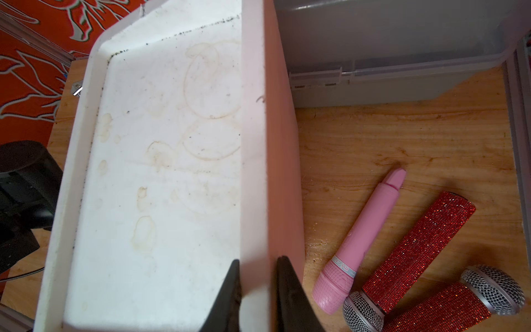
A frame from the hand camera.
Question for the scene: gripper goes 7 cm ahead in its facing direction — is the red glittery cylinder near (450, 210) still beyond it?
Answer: yes
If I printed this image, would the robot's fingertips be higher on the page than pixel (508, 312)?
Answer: yes
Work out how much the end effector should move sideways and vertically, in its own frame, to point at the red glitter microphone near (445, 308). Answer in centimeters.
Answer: right by 24.2, down by 18.4
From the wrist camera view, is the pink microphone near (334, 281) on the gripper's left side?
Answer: no
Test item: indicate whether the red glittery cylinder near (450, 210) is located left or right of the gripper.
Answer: right
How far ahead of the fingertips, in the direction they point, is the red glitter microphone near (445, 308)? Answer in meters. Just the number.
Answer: 0.079
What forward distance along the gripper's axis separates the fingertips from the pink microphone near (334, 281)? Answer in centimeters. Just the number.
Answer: 11.2
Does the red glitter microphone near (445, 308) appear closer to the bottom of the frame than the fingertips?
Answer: yes
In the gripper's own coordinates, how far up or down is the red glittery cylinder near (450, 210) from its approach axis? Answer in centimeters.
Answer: down by 8.3
